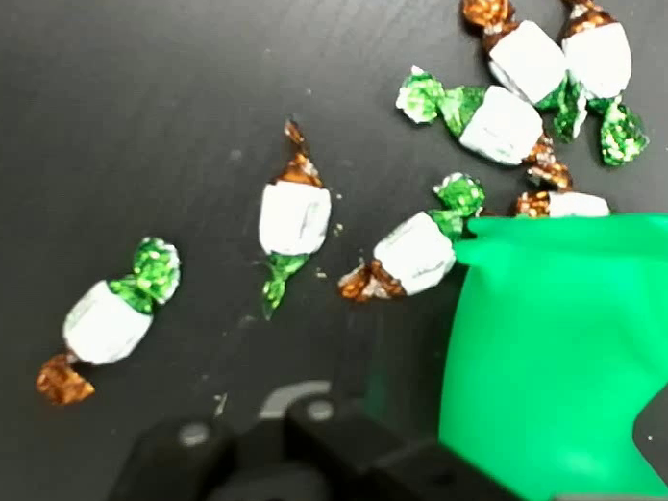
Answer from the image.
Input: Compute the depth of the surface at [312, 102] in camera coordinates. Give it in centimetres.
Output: 23.4
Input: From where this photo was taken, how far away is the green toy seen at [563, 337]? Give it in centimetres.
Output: 18.0
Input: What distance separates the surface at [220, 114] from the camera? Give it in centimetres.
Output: 23.6
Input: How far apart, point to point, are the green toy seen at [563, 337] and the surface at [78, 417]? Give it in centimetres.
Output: 16.6
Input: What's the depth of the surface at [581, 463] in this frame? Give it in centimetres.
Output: 18.1
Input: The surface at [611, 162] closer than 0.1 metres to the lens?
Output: no
